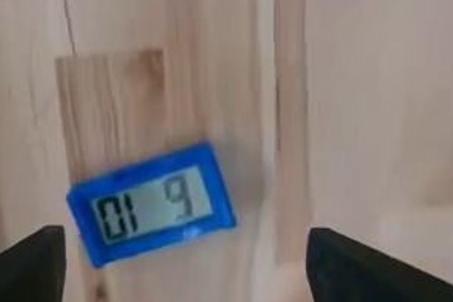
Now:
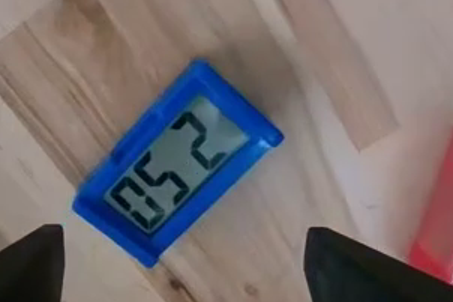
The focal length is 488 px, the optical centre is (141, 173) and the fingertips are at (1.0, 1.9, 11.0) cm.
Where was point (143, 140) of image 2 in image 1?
[141, 176]
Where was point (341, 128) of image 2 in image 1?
[273, 241]
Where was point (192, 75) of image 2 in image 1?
[198, 152]
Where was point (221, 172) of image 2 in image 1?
[180, 227]
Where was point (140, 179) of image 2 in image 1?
[123, 202]
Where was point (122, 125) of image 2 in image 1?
[130, 157]
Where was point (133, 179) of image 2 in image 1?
[119, 199]
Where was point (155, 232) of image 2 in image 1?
[112, 245]
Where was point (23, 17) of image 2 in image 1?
[107, 50]
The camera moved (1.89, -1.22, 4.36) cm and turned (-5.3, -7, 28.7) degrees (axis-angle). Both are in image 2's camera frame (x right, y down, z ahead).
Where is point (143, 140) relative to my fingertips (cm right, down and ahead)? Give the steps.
Match in image 1: (141, 176)
Lens distortion: small
Without the rotation = (141, 176) rotated by (5.3, 7, -28.7) degrees = (189, 117)
Shift in x = 189 − 143 = 46 px
Pixels from centre = 189 − 141 = 48 px
Depth = (focal length × move right − pixels from centre × move ahead) / shift = (488 × 1.89 − 48 × 4.36) / 46 = (922.32 − 209.28) / 46 = 713.04 / 46 = 15.5 cm
Right of the camera = (x − centre x) × depth / focal length = (143 − 141) × 15.5 / 488 = 0.1 cm
Down from the camera = (y − centre y) × depth / focal length = (140 − 173) × 15.5 / 488 = -1.0 cm
From the fingertips = (right, down, depth) − fingertips = (0.1, -1.0, 15.5) − (1.0, 1.9, 11.0) = (-0.9, -2.9, 4.5) cm
Would the fingertips close on that exact spot? no
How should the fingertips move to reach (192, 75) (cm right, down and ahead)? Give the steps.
Match in image 1: (198, 152)
Lens distortion: small
Without the rotation = (198, 152) rotated by (5.3, 7, -28.7) degrees = (229, 67)
Shift in x = 229 − 192 = 37 px
Pixels from centre = 229 − 141 = 88 px
Depth = (focal length × move right − pixels from centre × move ahead) / shift = (488 × 1.89 − 88 × 4.36) / 37 = (922.32 − 383.68) / 37 = 538.64 / 37 = 14.6 cm
Right of the camera = (x − centre x) × depth / focal length = (192 − 141) × 14.6 / 488 = 1.5 cm
Down from the camera = (y − centre y) × depth / focal length = (75 − 173) × 14.6 / 488 = -2.9 cm
From the fingertips = (right, down, depth) − fingertips = (1.5, -2.9, 14.6) − (1.0, 1.9, 11.0) = (0.5, -4.8, 3.6) cm
Would the fingertips close on that exact spot? no
